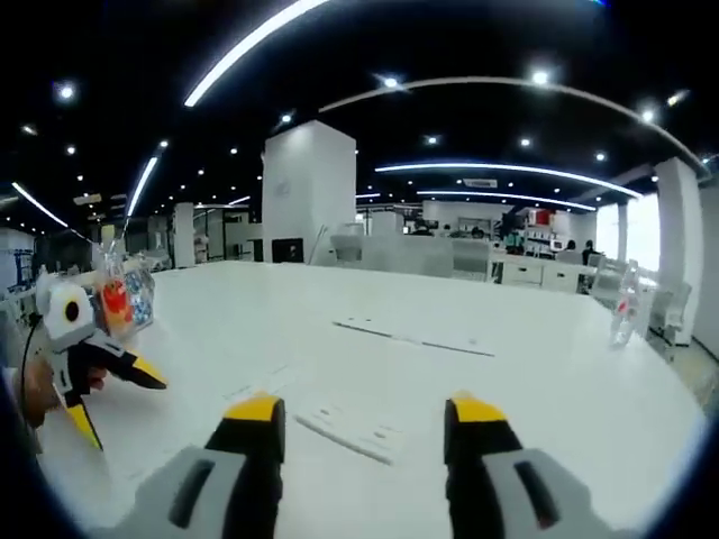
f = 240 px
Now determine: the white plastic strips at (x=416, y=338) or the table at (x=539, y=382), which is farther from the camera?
The white plastic strips.
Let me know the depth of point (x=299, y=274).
About 981 mm.
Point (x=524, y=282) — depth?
About 1752 mm.
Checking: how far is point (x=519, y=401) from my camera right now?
About 206 mm.
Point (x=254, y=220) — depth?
About 4902 mm.
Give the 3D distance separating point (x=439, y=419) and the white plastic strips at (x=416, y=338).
About 194 mm.
